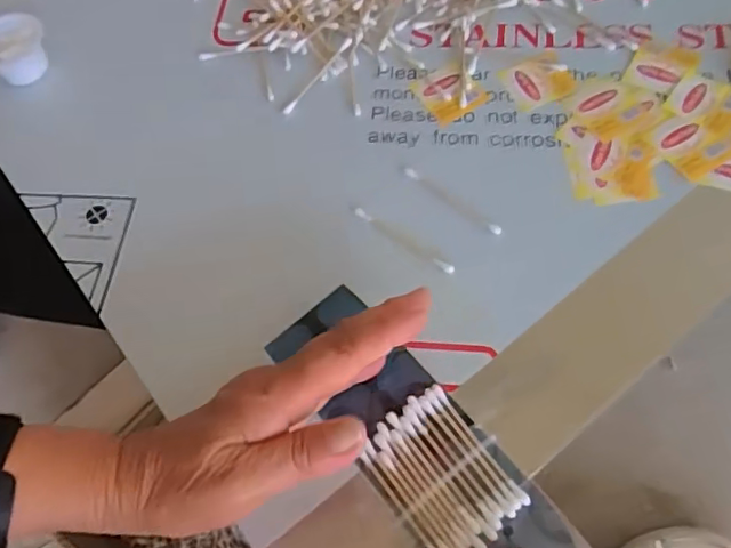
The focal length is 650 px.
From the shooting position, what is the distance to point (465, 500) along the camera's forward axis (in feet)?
1.04

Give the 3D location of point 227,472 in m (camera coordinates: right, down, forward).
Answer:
(-0.054, 0.078, 0.257)

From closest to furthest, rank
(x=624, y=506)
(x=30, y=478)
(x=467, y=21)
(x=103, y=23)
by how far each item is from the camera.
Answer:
(x=30, y=478) < (x=467, y=21) < (x=103, y=23) < (x=624, y=506)

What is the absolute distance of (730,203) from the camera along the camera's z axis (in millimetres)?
382

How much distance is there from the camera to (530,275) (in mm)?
372

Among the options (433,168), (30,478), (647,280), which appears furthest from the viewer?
(433,168)

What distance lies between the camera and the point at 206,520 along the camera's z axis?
0.863 ft

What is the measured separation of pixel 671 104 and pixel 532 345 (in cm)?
19.0

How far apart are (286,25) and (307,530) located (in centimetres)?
33.6

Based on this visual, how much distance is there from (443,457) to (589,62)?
0.28 m

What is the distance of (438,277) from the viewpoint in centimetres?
38.2

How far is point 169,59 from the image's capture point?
1.570 feet

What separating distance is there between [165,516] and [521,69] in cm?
35.1

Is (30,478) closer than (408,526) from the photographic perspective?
Yes

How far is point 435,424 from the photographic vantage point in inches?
13.27

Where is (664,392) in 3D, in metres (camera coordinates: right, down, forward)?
(0.363, 0.144, 0.789)

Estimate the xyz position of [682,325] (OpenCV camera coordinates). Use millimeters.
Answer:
(172, 28, 352)

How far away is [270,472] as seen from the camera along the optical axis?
260 mm

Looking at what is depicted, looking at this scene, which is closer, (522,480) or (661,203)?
(522,480)

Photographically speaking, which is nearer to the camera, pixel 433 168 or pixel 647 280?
pixel 647 280

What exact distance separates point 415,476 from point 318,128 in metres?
0.24

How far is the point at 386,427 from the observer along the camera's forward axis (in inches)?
13.34

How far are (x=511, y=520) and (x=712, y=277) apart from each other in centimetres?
17.6
